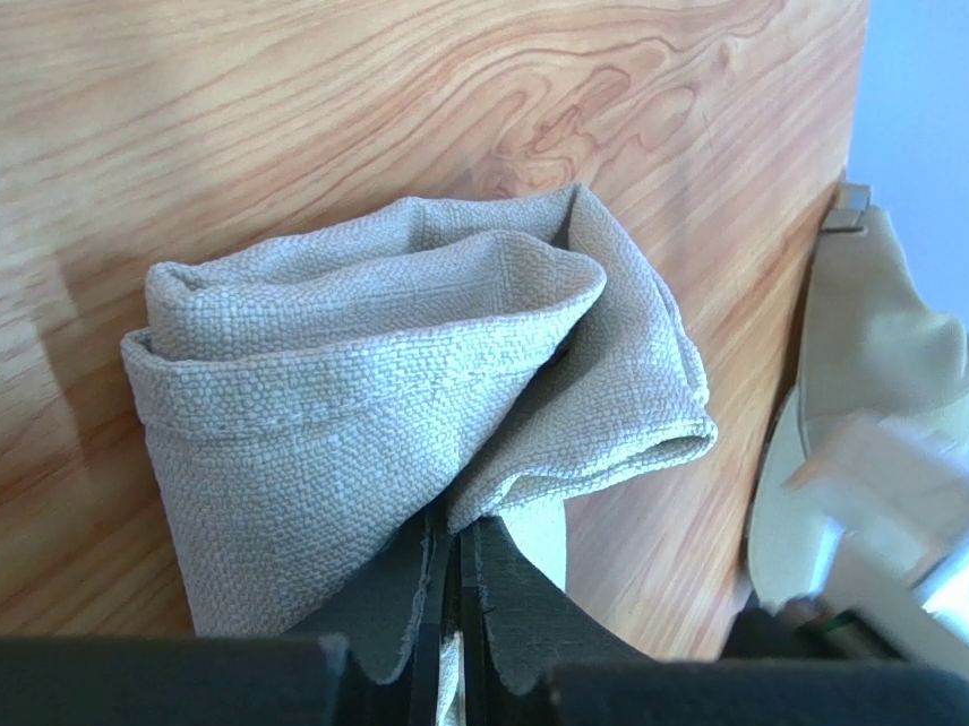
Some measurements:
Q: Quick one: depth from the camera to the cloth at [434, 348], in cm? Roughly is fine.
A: Approximately 11 cm.
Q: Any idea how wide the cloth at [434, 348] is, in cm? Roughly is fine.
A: Approximately 5 cm.
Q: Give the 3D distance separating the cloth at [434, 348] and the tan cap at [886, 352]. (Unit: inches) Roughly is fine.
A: Approximately 15 in.
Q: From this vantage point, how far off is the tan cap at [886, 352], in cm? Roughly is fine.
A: Approximately 41 cm.
